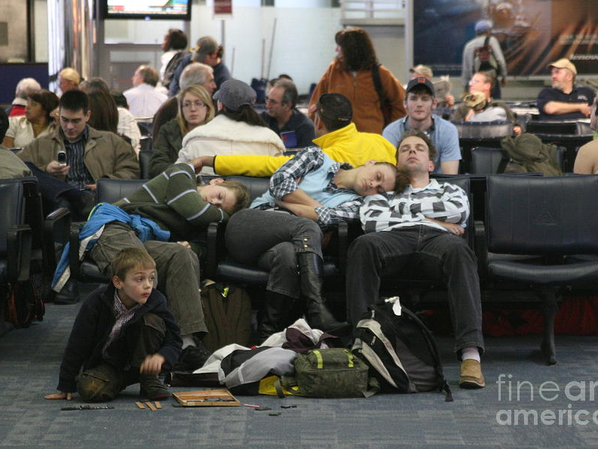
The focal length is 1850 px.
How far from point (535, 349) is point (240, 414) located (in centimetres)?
250

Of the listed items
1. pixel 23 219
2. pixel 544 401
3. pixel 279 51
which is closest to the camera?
pixel 544 401

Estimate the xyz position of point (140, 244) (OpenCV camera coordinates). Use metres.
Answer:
(-0.76, 0.09, 8.86)

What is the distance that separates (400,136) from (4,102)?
11.7 m

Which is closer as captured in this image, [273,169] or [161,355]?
[161,355]

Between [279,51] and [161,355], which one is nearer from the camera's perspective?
[161,355]

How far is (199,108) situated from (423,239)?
3.05 metres

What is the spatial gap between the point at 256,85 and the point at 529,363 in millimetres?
19421

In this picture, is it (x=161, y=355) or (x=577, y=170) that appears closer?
(x=161, y=355)

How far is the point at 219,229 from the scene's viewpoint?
9458 millimetres

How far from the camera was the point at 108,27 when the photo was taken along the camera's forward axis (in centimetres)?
2898

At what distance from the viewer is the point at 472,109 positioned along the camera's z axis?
15969 mm

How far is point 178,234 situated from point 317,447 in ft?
10.1

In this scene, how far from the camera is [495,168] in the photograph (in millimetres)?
12078

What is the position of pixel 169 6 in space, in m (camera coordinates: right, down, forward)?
(-1.92, -3.22, 27.34)

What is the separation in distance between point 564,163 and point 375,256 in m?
4.14

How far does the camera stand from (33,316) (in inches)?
399

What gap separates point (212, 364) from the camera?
835 cm

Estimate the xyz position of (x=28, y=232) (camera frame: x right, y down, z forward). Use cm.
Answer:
(-138, 4, 941)

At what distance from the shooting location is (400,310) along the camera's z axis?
8185 millimetres

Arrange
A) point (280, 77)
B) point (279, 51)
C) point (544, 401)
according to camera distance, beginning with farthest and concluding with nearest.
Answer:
point (279, 51), point (280, 77), point (544, 401)

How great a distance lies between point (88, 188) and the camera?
11.7 meters

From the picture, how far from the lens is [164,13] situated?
27.2 m
